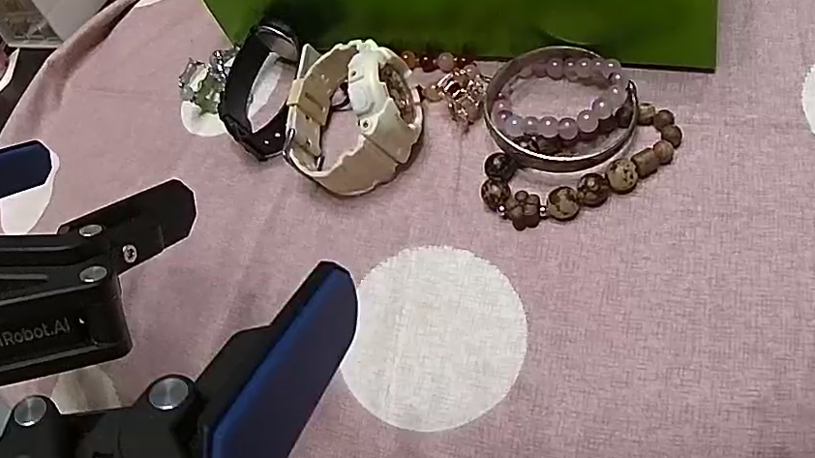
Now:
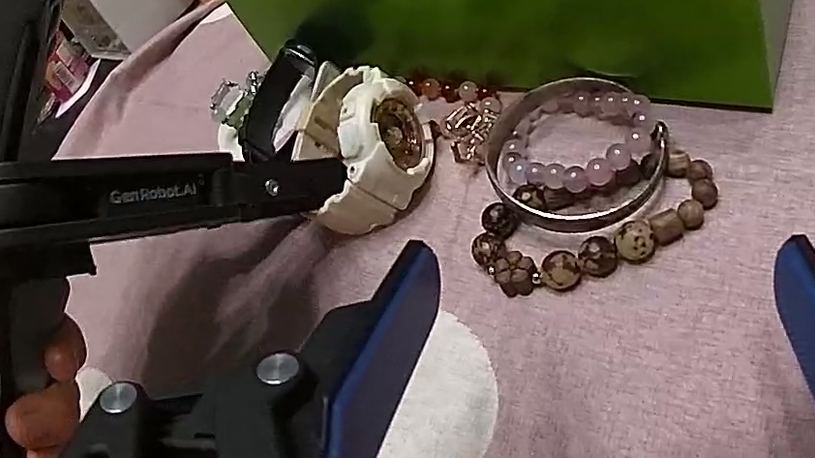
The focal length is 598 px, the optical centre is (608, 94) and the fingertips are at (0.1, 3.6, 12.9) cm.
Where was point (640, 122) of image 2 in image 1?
[616, 81]
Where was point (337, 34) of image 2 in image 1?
[311, 12]
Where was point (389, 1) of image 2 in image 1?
out of view
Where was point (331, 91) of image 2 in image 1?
[321, 65]
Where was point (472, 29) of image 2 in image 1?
[446, 7]
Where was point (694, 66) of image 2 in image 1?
[644, 36]
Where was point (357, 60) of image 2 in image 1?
[337, 35]
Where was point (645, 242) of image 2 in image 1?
[632, 175]
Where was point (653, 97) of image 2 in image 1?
[622, 61]
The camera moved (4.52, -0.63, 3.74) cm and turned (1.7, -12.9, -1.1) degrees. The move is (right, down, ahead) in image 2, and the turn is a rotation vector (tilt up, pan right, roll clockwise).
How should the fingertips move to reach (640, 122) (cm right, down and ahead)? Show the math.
Same point in image 1: (616, 81)
Lens distortion: small
Without the rotation = (616, 81) rotated by (-1.7, 12.9, 1.1) degrees = (753, 100)
Parallax in x = 753 - 640 = 113 px
Pixels from centre = 753 - 608 = 145 px
Depth = (focal length * move right - pixels from centre * move ahead) / parallax = (598 * 4.52 - 145 * 3.74) / 113 = (2702.96 - 542.3) / 113 = 2160.66 / 113 = 19.1 cm
Right of the camera = (x - centre x) * depth / focal length = (640 - 608) * 19.1 / 598 = 1.0 cm
Down from the camera = (y - centre y) * depth / focal length = (122 - 94) * 19.1 / 598 = 0.9 cm
From the fingertips = (right, down, depth) - fingertips = (1.0, 0.9, 19.1) - (0.1, 3.6, 12.9) = (0.9, -2.7, 6.2) cm
Between the fingers? no
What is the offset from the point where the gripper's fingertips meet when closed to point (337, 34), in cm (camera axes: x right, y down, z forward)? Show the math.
Same point in image 1: (311, 12)
Lens distortion: large, but it has little effect on this depth
Without the rotation = (311, 12) rotated by (-1.7, 12.9, 1.1) degrees = (466, 32)
Parallax in x = 466 - 337 = 129 px
Pixels from centre = 466 - 608 = -142 px
Depth = (focal length * move right - pixels from centre * move ahead) / parallax = (598 * 4.52 - (-142) * 3.74) / 129 = (2702.96 - (-531.08)) / 129 = 3234.04 / 129 = 25.1 cm
Right of the camera ≈ -12.3 cm
Down from the camera ≈ -2.7 cm
From the fingertips = (right, down, depth) - fingertips = (-12.3, -2.7, 25.1) - (0.1, 3.6, 12.9) = (-12.4, -6.3, 12.2) cm
Between the fingers? no
